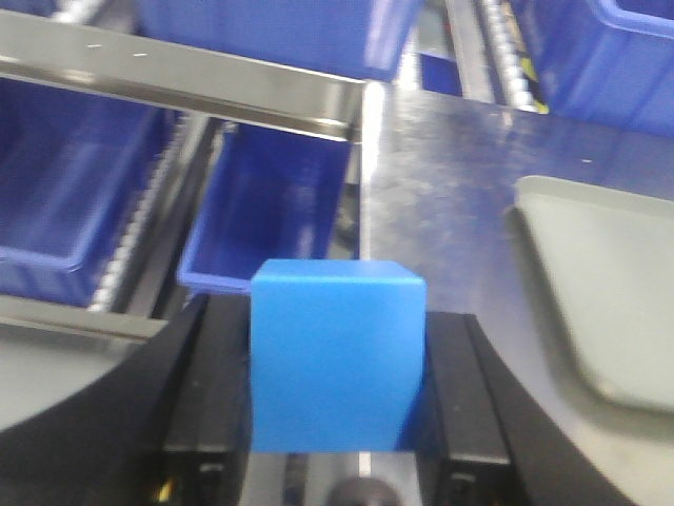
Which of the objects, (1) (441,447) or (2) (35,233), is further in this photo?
(2) (35,233)

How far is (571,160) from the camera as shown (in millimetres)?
576

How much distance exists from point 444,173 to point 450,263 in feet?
0.42

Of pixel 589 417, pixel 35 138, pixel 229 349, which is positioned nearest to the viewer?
pixel 229 349

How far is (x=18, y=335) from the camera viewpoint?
1.17 m

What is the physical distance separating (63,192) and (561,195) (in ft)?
3.13

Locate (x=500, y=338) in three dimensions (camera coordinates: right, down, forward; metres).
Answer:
(0.125, 0.076, 0.369)

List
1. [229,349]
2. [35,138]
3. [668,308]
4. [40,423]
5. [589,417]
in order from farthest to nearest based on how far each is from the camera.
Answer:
[35,138] → [668,308] → [589,417] → [229,349] → [40,423]

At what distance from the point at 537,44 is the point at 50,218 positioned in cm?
93.3

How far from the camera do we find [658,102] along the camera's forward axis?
641mm

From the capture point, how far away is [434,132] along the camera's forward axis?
57.6 cm

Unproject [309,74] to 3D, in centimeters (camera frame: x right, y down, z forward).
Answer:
(-1.5, -17.2, 57.6)

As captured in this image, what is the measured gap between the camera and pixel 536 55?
2.490ft

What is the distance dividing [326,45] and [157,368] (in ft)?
1.94

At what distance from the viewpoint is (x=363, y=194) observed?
469mm

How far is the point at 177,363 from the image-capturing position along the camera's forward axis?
3.52 inches

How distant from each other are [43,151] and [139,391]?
1.22 meters

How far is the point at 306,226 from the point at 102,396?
108.3cm

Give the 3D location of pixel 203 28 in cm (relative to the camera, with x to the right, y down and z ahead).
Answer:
(-14.5, -24.5, 63.8)

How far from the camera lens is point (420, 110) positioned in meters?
0.60

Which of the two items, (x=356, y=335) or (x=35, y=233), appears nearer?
(x=356, y=335)

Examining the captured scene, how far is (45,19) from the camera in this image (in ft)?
1.86

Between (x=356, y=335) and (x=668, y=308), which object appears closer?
(x=356, y=335)
